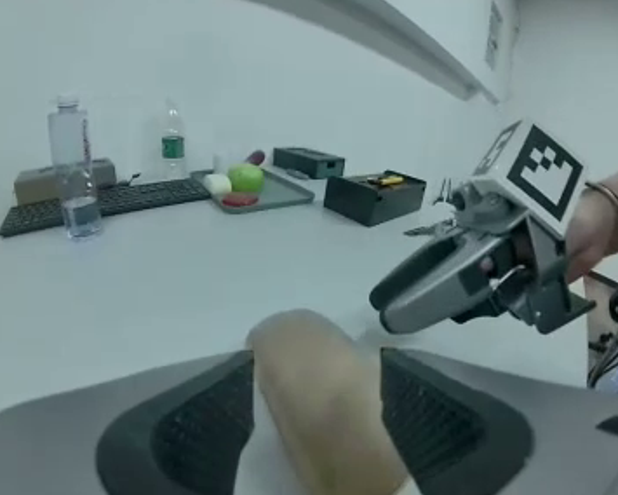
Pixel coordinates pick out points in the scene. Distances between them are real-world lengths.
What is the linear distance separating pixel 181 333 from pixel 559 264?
331 mm

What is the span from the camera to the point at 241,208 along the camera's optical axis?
1.752ft

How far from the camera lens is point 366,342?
0.879 feet

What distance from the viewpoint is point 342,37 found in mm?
914

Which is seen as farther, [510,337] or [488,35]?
[488,35]

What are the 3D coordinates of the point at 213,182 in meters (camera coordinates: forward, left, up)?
(0.611, 0.236, 0.158)

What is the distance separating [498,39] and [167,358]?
3.069 metres

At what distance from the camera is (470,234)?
0.190m

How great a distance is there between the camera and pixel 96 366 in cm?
19.7

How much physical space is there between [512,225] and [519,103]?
3287mm

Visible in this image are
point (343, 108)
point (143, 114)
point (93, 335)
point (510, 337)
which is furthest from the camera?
point (343, 108)

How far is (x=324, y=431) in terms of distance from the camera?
0.143 m

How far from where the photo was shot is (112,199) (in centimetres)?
48.6

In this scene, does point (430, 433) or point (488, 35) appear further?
point (488, 35)

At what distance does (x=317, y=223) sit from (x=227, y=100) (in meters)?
0.571

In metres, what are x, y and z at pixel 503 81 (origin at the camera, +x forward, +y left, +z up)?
(2.025, -2.058, 1.726)

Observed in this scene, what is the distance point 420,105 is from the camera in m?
1.491

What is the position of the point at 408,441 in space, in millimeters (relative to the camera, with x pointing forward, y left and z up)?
(79, -34, -70)

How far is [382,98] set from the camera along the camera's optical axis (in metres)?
1.237

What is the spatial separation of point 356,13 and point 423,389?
4.494ft

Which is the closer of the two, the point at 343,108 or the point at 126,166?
the point at 126,166

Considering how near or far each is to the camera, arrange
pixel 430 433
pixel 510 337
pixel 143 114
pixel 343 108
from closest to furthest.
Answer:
pixel 430 433, pixel 510 337, pixel 143 114, pixel 343 108

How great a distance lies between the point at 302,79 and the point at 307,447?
3.570ft
